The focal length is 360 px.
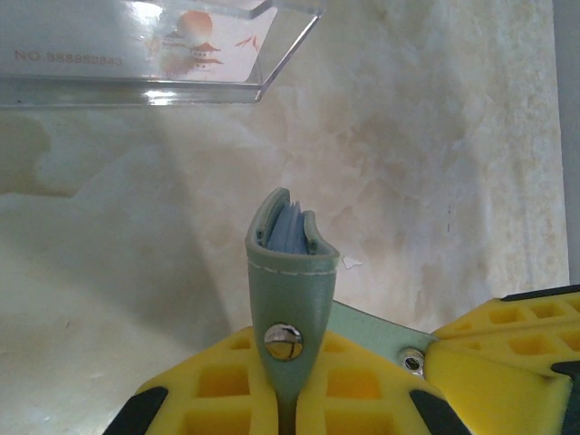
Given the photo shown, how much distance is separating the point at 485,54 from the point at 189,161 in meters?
0.31

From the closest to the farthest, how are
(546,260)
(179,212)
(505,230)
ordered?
(179,212) < (505,230) < (546,260)

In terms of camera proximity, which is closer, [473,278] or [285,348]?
[285,348]

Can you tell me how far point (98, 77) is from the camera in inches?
4.30

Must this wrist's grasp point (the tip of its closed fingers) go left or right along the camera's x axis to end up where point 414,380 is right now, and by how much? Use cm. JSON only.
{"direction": "right", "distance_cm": 2.4}

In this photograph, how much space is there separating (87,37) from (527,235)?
42.5 cm

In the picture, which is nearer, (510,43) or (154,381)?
(154,381)

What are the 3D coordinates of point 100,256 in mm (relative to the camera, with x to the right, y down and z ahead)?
(-61, 12, 117)

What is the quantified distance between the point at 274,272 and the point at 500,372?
3.05 inches

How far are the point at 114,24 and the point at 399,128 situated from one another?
17.7 cm

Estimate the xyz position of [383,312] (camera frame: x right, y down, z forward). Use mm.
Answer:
(60, 55, 213)

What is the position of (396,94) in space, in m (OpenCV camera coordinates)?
(0.072, -0.080, 0.226)

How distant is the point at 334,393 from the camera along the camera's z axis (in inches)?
2.77

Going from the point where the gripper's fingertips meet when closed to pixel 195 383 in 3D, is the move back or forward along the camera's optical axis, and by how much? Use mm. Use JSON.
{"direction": "back", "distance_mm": 28}

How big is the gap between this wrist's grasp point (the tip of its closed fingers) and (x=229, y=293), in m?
0.06

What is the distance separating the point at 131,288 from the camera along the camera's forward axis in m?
0.12

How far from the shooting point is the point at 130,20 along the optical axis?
3.88 inches

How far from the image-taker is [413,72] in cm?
24.0

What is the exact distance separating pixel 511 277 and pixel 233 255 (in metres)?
0.32

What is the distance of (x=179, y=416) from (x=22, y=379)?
0.08 metres

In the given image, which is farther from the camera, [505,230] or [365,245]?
[505,230]

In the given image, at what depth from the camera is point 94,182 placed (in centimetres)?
11.6

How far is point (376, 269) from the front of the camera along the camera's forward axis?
21.0 cm

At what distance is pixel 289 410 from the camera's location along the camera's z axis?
0.06 meters

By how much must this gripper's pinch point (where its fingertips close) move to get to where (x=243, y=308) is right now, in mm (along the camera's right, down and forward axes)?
(-18, 3, 58)

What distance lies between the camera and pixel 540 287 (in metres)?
0.40

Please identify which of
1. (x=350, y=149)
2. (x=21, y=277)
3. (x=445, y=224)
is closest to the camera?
(x=21, y=277)
